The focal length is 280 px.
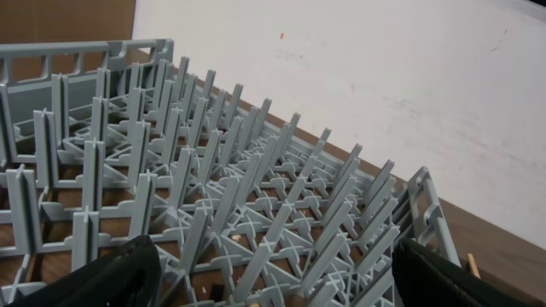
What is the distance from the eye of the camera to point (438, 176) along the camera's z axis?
58.1cm

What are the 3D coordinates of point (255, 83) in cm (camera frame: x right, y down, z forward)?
(-4.4, -15.7, 62.3)

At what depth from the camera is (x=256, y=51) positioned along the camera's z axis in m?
0.595

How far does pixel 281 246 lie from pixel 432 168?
0.425m

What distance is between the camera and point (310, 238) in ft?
1.084

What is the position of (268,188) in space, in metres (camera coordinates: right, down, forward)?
(-0.010, 0.050, 0.395)

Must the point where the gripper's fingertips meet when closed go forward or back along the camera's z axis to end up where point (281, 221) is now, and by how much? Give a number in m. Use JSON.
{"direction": "forward", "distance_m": 0.167}

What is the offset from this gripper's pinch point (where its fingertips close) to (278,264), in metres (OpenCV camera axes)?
(0.004, 0.083, 0.196)

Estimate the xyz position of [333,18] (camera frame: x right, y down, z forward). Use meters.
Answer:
(0.112, -0.259, 0.527)

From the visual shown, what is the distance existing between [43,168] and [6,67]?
11.9cm

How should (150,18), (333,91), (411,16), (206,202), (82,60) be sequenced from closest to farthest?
(206,202) < (82,60) < (411,16) < (333,91) < (150,18)

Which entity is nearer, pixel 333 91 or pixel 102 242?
pixel 102 242

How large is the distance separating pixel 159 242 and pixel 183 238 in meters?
0.023

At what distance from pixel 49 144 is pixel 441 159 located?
0.631m

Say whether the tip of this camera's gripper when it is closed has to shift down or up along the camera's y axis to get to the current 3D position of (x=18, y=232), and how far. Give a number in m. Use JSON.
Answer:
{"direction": "down", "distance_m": 0.023}

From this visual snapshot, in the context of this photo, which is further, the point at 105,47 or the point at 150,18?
the point at 150,18

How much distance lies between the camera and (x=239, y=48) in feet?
1.976

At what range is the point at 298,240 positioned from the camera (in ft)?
1.055

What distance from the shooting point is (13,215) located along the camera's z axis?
0.189 metres

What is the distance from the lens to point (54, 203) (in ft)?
0.788

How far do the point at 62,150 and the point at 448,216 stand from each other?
636 millimetres

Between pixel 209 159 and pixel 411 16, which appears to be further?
pixel 411 16

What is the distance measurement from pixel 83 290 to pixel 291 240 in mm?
276

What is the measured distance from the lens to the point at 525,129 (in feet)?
1.647

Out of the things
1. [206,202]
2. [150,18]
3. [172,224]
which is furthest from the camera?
[150,18]

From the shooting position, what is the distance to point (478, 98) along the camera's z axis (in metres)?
0.506

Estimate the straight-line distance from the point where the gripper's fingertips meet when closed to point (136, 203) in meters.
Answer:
0.172
